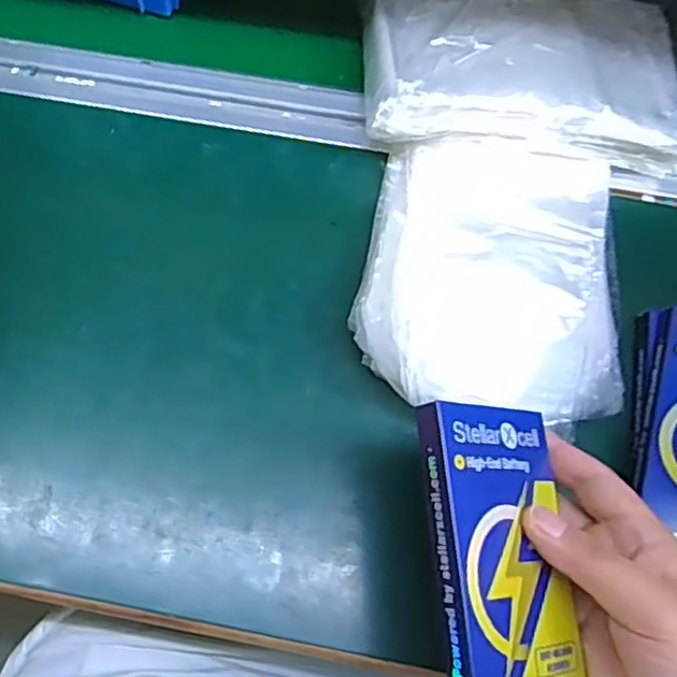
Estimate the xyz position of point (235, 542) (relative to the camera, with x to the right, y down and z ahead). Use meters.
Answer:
(-0.056, 0.106, 0.338)

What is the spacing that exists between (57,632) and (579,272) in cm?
39.3

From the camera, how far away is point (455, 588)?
0.271 m

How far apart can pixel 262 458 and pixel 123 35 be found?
336mm

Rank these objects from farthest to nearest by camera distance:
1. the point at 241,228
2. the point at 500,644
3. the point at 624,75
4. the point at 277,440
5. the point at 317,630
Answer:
the point at 624,75
the point at 241,228
the point at 277,440
the point at 317,630
the point at 500,644

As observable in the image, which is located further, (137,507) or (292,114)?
(292,114)

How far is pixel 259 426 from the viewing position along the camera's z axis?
0.363 meters

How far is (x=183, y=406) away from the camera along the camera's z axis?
359 millimetres

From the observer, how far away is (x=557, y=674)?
29.1 cm

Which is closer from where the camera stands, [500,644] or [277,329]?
[500,644]

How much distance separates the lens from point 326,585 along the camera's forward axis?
339 millimetres

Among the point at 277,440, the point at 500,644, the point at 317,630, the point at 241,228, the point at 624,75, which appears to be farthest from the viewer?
the point at 624,75

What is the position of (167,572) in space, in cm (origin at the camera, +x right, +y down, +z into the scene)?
(-8.9, 12.0, 32.6)

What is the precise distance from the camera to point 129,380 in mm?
361

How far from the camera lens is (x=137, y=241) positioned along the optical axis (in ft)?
1.296

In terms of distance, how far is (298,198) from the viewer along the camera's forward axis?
42.1 centimetres

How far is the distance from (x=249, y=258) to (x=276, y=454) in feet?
0.386

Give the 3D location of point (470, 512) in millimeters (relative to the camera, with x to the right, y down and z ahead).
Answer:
(49, 72, 283)

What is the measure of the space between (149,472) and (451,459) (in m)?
0.158

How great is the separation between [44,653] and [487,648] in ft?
0.992

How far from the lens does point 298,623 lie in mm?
329

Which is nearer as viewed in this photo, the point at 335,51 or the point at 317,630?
the point at 317,630

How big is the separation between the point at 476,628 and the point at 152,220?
281 mm
